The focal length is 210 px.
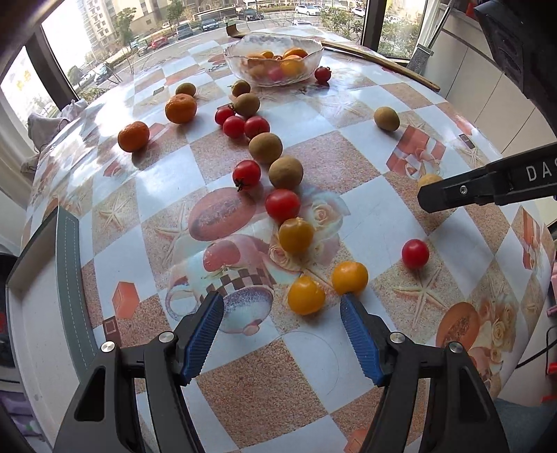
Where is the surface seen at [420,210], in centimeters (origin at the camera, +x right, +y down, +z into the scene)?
(11.6, -1.5, 14.9)

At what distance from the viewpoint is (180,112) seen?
18.9 centimetres

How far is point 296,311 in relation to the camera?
0.11 m

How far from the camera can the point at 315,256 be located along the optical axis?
13.8cm

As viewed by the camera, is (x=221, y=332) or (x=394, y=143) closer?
(x=221, y=332)

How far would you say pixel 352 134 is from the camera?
0.19 meters

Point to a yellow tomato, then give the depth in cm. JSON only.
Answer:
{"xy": [307, 295], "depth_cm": 11.2}

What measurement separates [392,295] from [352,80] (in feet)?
0.91

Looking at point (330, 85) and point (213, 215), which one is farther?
point (330, 85)

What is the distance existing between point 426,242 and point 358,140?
111mm

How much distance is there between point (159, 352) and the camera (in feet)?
0.20

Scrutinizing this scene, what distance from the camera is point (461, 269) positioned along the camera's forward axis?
12.4 cm

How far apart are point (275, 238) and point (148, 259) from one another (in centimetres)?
9.9

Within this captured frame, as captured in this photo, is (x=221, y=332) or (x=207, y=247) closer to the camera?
(x=221, y=332)

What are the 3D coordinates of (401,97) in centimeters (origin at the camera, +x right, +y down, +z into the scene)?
(16.8, -18.2, 22.3)

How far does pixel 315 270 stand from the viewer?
134mm

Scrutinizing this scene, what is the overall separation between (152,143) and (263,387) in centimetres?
25.5

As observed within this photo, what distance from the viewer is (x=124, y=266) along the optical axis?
0.462ft

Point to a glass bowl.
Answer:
(240, 70)

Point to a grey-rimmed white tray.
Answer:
[66, 262]
